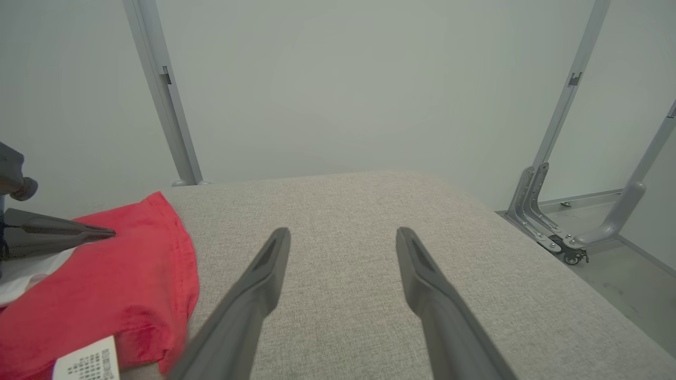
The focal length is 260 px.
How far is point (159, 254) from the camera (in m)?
0.205
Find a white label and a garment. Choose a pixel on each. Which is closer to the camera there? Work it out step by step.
White label: at (90, 363), depth ≈ 12.6 cm
Garment: at (139, 313), depth ≈ 15.1 cm
Depths: 12.6 < 15.1
Answer: white label
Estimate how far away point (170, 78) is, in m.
0.529
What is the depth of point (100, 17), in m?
0.462
